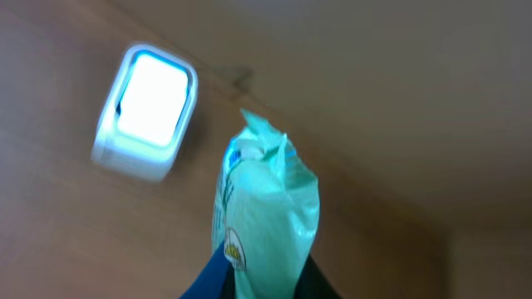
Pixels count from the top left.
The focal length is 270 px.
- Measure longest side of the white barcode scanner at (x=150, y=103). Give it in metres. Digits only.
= 0.162
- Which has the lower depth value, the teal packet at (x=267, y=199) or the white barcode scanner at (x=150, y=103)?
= teal packet
